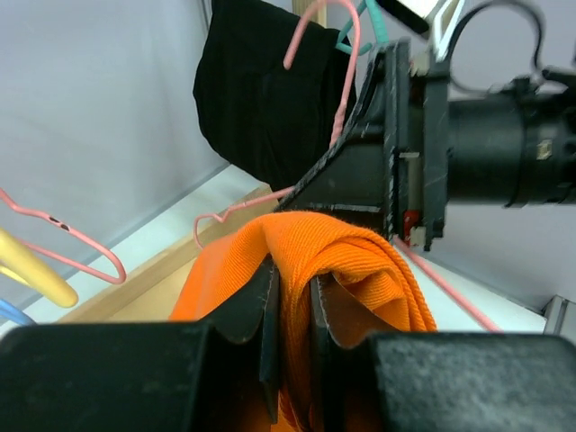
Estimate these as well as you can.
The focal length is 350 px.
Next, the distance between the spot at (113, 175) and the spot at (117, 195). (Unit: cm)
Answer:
4.6
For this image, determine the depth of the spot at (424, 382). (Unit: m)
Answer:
0.031
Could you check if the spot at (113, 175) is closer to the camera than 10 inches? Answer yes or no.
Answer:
no
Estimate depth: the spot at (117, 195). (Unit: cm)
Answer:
68.8
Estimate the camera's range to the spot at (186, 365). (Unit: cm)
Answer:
3.2
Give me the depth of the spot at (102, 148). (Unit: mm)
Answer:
623
